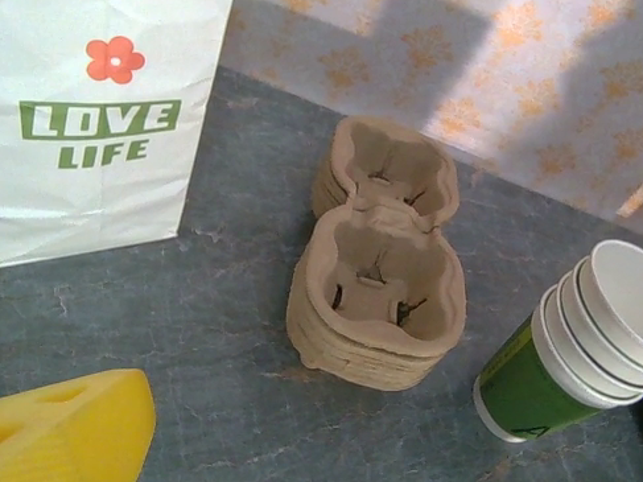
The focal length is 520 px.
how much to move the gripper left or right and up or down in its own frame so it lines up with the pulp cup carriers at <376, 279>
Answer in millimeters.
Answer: The gripper should go 22 millimeters left and 144 millimeters down.
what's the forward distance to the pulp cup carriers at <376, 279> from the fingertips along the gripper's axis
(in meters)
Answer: I'd say 0.246 meters.
